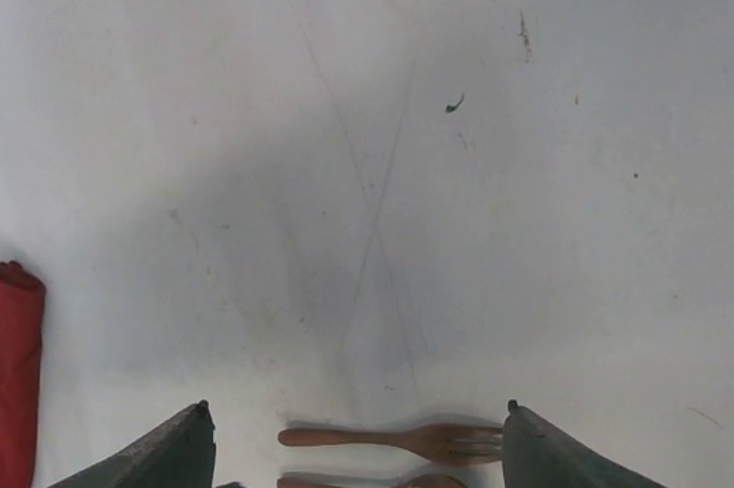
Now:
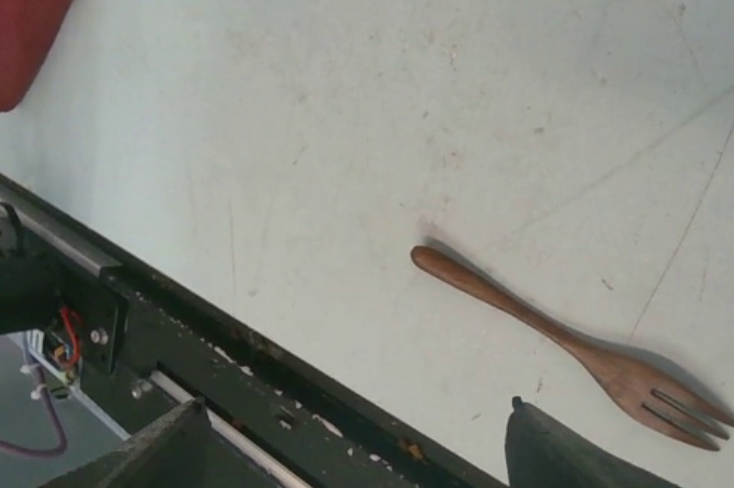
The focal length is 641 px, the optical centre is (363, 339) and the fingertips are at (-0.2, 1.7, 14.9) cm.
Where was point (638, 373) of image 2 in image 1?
[438, 434]
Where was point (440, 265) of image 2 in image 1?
[298, 436]
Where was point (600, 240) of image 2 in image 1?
[370, 363]
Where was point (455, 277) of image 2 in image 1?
[310, 439]
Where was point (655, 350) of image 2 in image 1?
[440, 411]
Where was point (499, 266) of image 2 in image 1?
[332, 416]
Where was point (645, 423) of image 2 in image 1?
[461, 465]
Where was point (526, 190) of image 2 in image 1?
[319, 359]
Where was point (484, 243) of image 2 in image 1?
[317, 406]
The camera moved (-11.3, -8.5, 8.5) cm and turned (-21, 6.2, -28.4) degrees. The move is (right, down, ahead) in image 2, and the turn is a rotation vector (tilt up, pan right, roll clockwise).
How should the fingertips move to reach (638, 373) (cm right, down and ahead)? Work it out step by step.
Match in image 1: (438, 434)
Lens distortion: small
Corrected for the turn = (438, 434) rotated by (21, -6.2, 28.4) degrees = (374, 213)
Shift in x = 374 - 638 = -264 px
Pixels from centre = 374 - 363 = 11 px
Depth = (focal length * move right - pixels from centre * move ahead) / shift = (641 * (-11.3) - 11 * 8.5) / (-264) = (-7243.3 - 93.5) / (-264) = -7336.8 / (-264) = 27.8 cm
Right of the camera = (x - centre x) * depth / focal length = (638 - 363) * 27.8 / 641 = 11.9 cm
Down from the camera = (y - centre y) * depth / focal length = (373 - 339) * 27.8 / 641 = 1.5 cm
Offset = (right, down, depth) - fingertips = (11.9, 1.5, 27.8) - (-0.2, 1.7, 14.9) = (12.1, -0.2, 12.9) cm
Between the fingers? no
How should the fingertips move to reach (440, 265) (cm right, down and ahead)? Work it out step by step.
Match in image 1: (298, 436)
Lens distortion: small
Corrected for the turn = (298, 436) rotated by (21, -6.2, 28.4) degrees = (246, 145)
Shift in x = 246 - 440 = -194 px
Pixels from centre = 246 - 363 = -117 px
Depth = (focal length * move right - pixels from centre * move ahead) / shift = (641 * (-11.3) - (-117) * 8.5) / (-194) = (-7243.3 - (-994.5)) / (-194) = -6248.8 / (-194) = 32.2 cm
Right of the camera = (x - centre x) * depth / focal length = (440 - 363) * 32.2 / 641 = 3.9 cm
Down from the camera = (y - centre y) * depth / focal length = (265 - 339) * 32.2 / 641 = -3.7 cm
Offset = (right, down, depth) - fingertips = (3.9, -3.7, 32.2) - (-0.2, 1.7, 14.9) = (4.1, -5.4, 17.3) cm
Between the fingers? no
